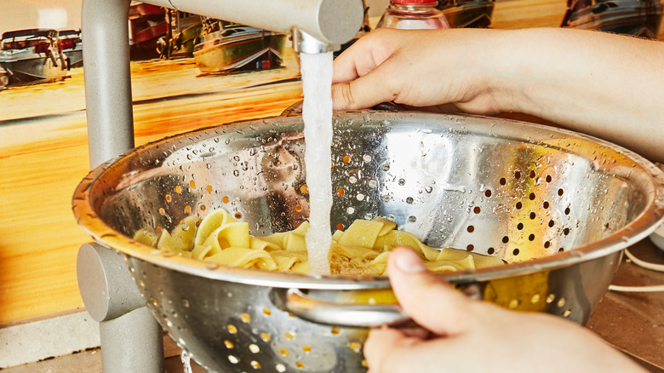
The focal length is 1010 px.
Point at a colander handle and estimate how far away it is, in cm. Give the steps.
Position in the image: (338, 311)
Endpoints: (273, 301), (409, 321)
Size in pixels = √((409 - 273)² + (321 - 301)²) = 137 px
Physical size ≈ 6.0 cm
Depth = focal length × physical size / size in pixels = 1010 × 6.0 / 137 = 44.2 cm
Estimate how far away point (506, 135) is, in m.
0.643
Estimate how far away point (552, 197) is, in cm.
63.2
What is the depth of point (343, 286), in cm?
42.7
